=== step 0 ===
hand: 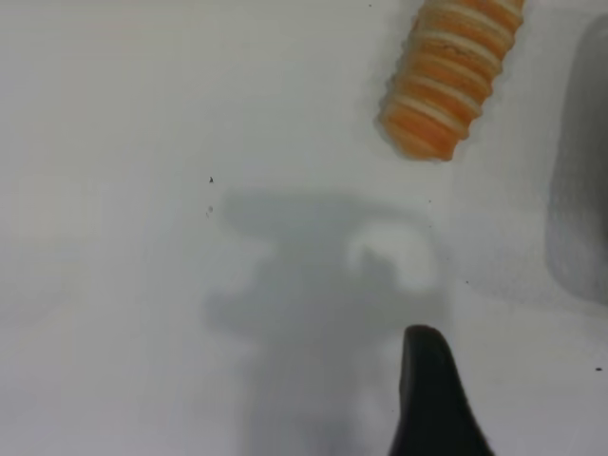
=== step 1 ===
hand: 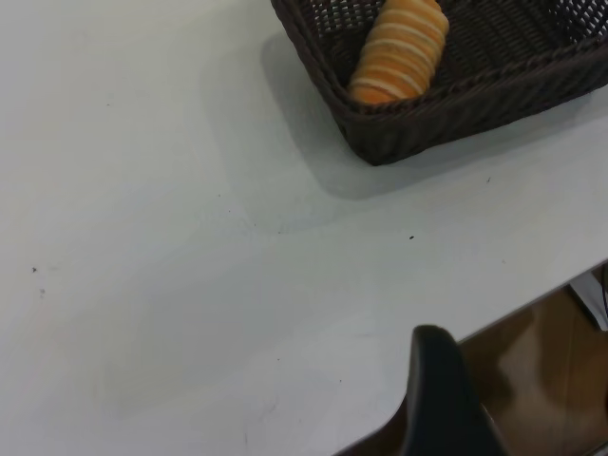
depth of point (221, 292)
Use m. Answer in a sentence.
I'd say 0.445 m.
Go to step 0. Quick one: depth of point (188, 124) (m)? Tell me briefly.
Somewhere near 0.409 m.
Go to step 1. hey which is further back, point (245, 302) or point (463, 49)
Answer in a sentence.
My answer is point (463, 49).
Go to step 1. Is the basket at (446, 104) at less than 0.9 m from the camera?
Yes
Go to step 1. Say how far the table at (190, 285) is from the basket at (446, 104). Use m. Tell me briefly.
Around 0.230 m.
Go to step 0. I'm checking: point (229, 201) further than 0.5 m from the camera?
No
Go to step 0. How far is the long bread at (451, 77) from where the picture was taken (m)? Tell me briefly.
About 0.362 m from the camera.
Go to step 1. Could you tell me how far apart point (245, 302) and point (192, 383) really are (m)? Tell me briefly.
Estimated: 0.069 m.
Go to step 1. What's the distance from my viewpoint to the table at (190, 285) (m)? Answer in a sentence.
I'd say 0.448 m.
